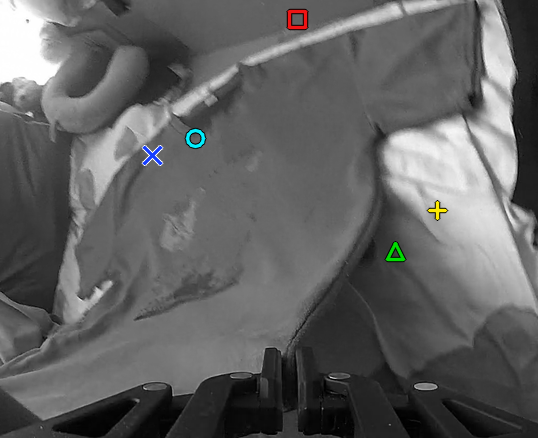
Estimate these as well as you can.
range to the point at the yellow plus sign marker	37.6cm
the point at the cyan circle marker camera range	71.6cm
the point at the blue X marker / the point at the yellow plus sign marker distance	59.0cm
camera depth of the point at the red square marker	68.1cm
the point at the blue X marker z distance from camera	78.6cm
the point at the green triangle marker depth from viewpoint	39.2cm
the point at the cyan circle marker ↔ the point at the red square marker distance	29.3cm
